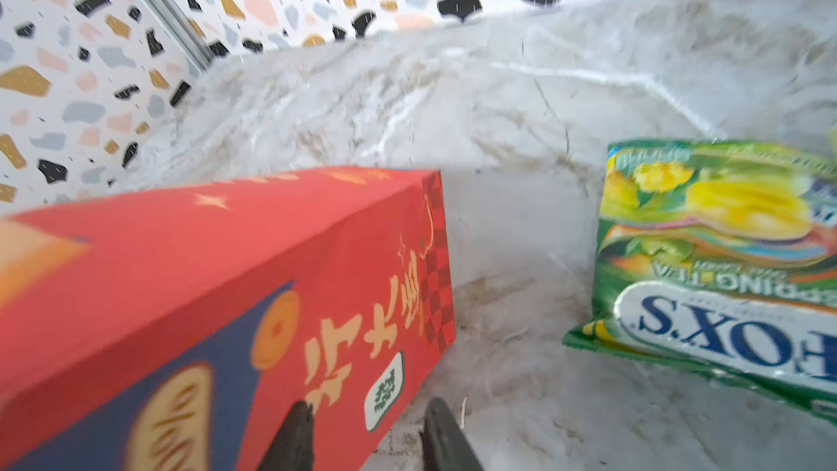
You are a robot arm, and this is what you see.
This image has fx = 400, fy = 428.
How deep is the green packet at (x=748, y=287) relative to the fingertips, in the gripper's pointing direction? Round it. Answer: 10 centimetres
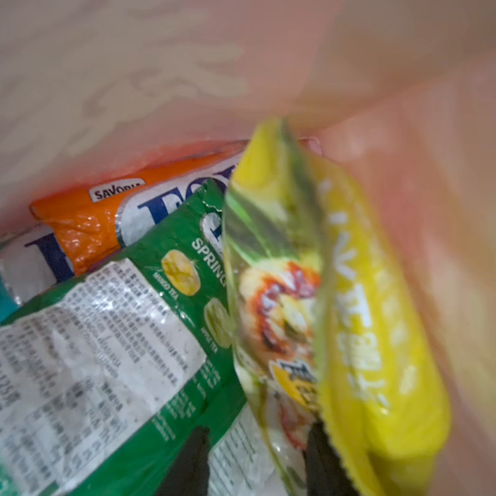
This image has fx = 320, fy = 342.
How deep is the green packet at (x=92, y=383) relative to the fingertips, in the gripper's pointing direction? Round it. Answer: 2 centimetres
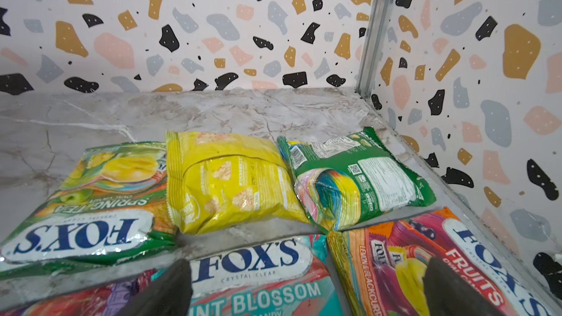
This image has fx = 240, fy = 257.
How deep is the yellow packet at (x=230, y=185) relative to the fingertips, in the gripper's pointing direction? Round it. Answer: 11 centimetres
